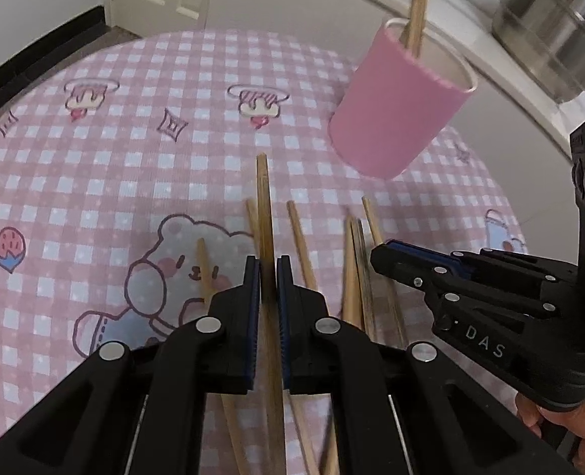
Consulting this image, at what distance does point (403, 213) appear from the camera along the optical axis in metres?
0.244

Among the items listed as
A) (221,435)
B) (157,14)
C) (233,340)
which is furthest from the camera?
(157,14)

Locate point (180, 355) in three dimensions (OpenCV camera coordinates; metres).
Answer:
(-0.026, 0.030, 0.069)

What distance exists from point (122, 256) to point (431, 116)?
21.5 centimetres

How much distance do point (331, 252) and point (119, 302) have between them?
0.138 meters

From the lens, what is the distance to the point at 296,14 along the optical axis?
1.293 feet

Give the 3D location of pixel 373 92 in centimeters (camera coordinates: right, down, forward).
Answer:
(5.7, -9.6, 19.0)

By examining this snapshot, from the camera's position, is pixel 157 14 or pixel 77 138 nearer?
pixel 77 138

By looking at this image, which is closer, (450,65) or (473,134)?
(450,65)

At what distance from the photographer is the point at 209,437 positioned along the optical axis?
0.143 m

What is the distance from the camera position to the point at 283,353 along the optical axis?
79 millimetres

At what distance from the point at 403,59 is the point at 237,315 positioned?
0.551 ft

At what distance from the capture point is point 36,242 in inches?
5.85

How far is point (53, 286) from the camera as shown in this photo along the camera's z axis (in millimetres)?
144

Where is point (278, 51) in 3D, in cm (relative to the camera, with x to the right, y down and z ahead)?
(-1.2, -19.2, 28.4)

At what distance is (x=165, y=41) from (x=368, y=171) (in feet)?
0.772

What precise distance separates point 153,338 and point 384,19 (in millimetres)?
459

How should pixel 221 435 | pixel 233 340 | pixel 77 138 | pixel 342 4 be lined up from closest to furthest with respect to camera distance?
pixel 233 340 < pixel 221 435 < pixel 77 138 < pixel 342 4

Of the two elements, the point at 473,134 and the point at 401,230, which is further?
the point at 473,134

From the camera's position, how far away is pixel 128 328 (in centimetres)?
15.3

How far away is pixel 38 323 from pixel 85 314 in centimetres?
3.4

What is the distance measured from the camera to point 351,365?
70 mm

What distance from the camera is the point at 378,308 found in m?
0.204
